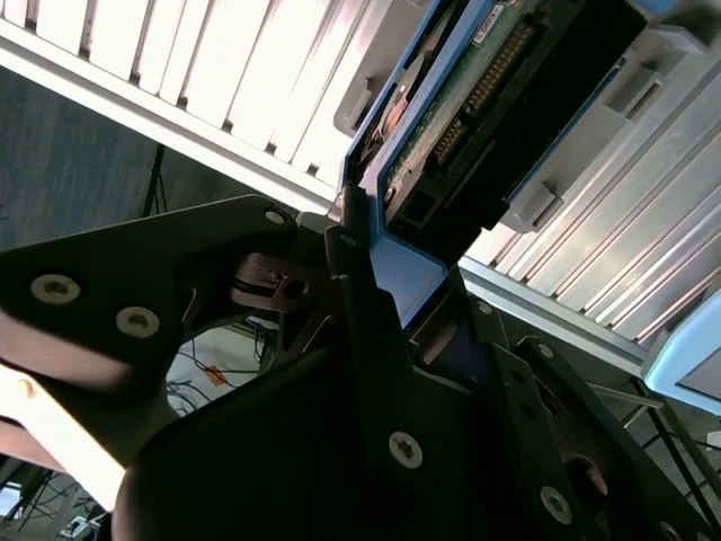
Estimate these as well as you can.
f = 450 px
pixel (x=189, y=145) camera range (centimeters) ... 38.4
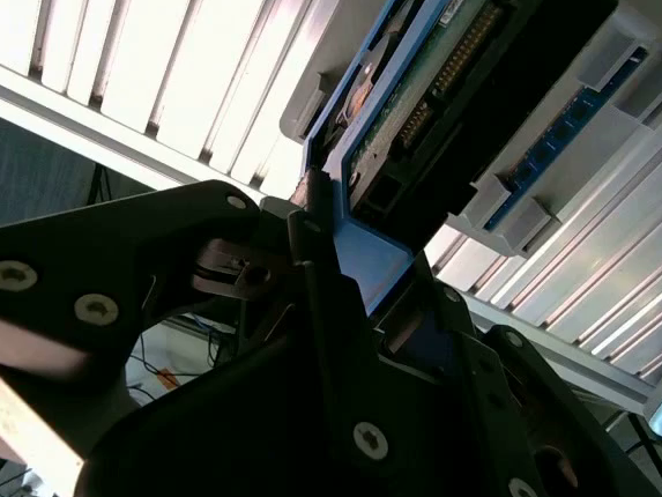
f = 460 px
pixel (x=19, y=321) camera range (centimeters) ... 6.0
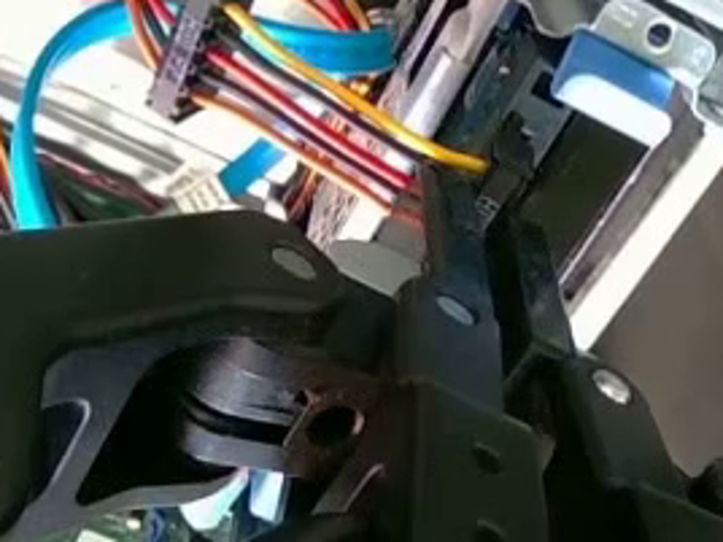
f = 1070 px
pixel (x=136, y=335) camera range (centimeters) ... 9.4
